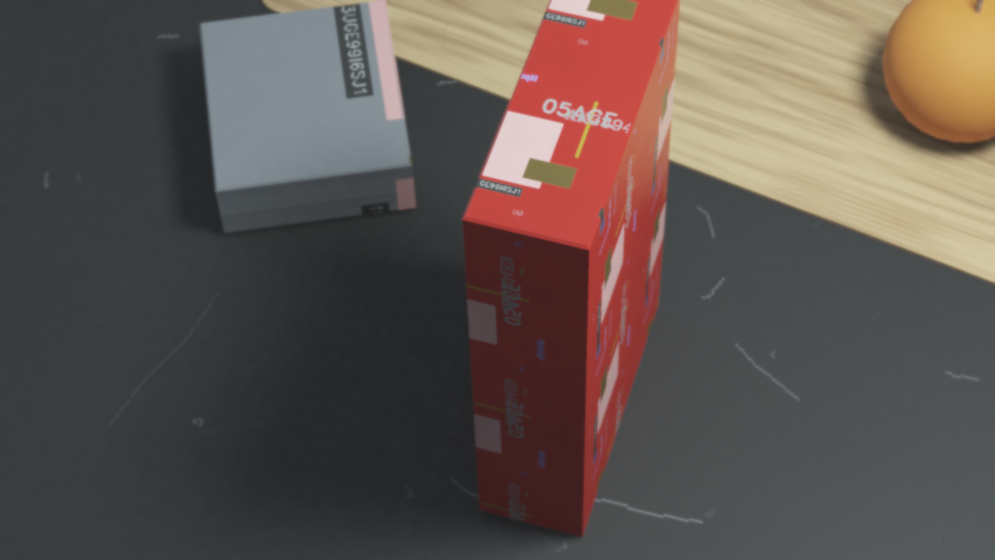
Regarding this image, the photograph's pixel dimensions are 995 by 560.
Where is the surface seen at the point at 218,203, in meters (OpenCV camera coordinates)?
(-0.101, -0.028, 0.774)

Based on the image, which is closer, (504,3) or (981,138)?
(981,138)

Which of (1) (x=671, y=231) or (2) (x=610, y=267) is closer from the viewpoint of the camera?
(2) (x=610, y=267)

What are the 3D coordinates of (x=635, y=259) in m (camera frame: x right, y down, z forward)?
(0.043, -0.006, 0.676)

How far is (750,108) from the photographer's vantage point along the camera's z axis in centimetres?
81.8

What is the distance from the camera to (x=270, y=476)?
733 mm

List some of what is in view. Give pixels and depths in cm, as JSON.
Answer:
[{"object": "box", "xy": [568, 254], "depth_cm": 58.4}]

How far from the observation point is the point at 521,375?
644 mm

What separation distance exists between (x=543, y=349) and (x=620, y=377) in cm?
8.9

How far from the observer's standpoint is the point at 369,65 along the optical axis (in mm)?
799

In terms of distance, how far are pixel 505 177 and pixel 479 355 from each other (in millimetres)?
71

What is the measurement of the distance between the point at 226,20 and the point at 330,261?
105mm

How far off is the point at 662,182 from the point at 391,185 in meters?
0.125

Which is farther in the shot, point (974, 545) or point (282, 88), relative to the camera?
point (282, 88)

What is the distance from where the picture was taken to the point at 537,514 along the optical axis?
2.337ft

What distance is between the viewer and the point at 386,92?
79.2 cm

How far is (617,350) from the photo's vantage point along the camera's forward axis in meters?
0.689

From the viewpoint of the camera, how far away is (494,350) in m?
0.636
